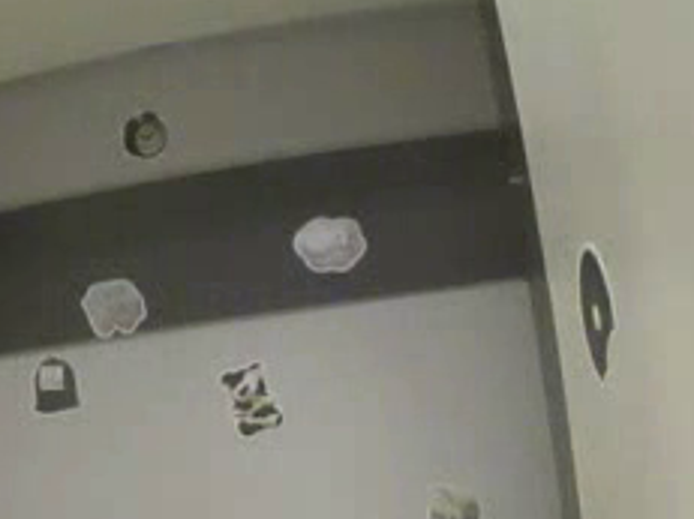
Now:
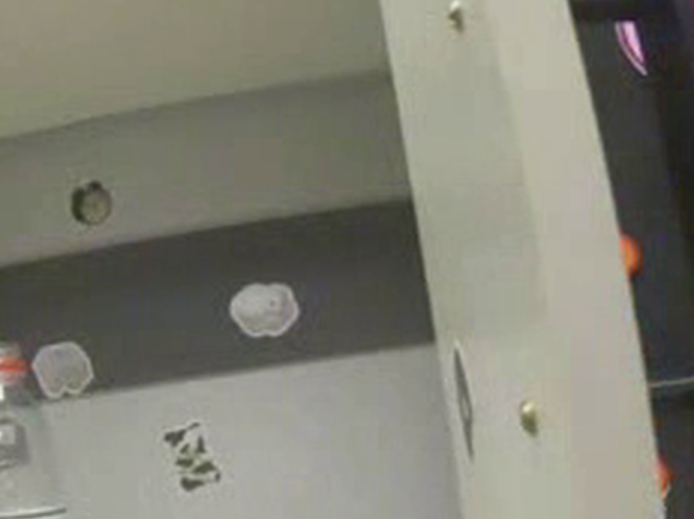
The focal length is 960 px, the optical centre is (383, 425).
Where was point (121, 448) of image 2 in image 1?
[176, 391]
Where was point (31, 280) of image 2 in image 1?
[81, 215]
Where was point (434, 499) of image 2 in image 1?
[516, 440]
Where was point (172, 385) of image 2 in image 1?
[231, 324]
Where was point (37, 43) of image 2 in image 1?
out of view
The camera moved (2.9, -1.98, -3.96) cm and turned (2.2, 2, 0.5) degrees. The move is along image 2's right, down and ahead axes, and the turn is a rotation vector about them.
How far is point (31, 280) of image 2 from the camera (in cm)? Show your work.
In image 1: (81, 215)
Lens distortion: too large to triangulate
Depth ~ 78.0 cm
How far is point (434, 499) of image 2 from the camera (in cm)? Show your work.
In image 1: (516, 440)
Lens distortion: too large to triangulate
Depth ~ 77.6 cm
